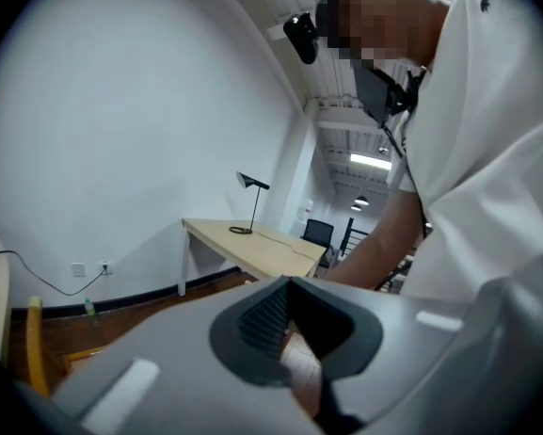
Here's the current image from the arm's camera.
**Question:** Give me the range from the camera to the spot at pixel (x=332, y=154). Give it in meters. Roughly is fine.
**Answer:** ~3.83m

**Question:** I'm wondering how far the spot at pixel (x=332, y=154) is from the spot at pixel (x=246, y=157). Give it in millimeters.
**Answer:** ~3443mm

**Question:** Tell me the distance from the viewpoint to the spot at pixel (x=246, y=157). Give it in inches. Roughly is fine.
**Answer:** ~56in

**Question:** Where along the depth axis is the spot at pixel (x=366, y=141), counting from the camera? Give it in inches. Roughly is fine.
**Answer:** ~100in

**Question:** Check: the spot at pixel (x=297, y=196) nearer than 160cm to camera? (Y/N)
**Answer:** N

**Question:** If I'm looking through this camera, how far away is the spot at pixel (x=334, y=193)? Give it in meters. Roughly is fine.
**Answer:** ~5.05m

